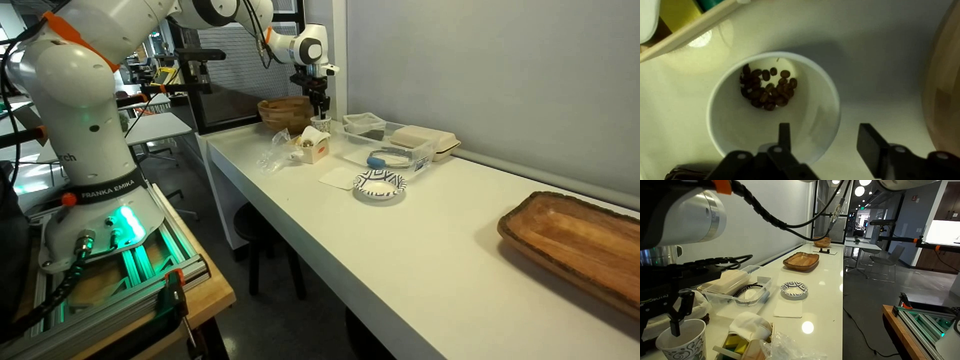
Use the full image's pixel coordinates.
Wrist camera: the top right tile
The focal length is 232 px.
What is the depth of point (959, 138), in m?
0.166
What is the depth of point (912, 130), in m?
0.302
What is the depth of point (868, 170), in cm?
32.1
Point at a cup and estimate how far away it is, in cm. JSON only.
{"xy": [726, 122], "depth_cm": 18.2}
